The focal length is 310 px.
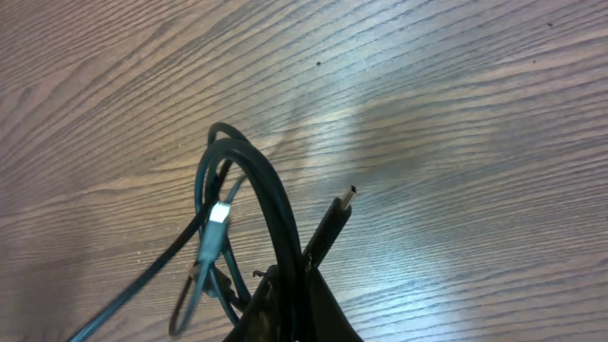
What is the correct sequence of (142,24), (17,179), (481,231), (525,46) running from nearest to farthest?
(525,46) < (481,231) < (142,24) < (17,179)

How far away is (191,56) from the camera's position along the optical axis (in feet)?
0.891

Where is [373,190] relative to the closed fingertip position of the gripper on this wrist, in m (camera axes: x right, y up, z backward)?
(0.062, 0.017, -0.168)

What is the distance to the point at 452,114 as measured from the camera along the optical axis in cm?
23.4

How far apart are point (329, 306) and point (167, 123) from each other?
27.2 cm

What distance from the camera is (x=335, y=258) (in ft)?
0.941

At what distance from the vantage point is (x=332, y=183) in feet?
0.886

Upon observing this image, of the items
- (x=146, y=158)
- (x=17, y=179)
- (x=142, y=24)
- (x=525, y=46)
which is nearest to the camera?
(x=525, y=46)

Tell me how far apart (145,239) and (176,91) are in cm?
16.5

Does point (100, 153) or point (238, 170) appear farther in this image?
point (100, 153)

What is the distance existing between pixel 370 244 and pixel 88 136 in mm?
303

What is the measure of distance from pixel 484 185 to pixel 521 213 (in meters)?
0.036

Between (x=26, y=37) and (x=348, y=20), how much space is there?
32.0 cm

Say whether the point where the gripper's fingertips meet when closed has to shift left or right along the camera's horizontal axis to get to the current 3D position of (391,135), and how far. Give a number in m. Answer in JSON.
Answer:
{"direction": "right", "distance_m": 0.073}

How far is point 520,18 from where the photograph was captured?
8.28 inches

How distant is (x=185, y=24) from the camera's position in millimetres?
266

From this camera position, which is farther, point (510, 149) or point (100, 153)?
point (100, 153)

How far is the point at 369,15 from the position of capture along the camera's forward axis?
232mm

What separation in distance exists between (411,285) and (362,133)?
0.144m

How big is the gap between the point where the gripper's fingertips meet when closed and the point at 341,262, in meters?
0.202

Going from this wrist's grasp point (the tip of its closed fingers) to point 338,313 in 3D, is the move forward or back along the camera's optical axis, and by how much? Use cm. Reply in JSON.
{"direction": "back", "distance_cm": 3.1}

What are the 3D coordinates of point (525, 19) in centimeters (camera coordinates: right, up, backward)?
(15.5, 10.3, -21.0)

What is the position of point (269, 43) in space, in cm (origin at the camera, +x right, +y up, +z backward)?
(-2.6, 10.4, -25.4)

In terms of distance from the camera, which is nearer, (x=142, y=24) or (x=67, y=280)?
(x=142, y=24)

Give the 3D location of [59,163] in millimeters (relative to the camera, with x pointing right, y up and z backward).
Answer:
(-266, 6, -336)

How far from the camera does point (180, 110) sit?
28.6cm

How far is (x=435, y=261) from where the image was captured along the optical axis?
26.5cm
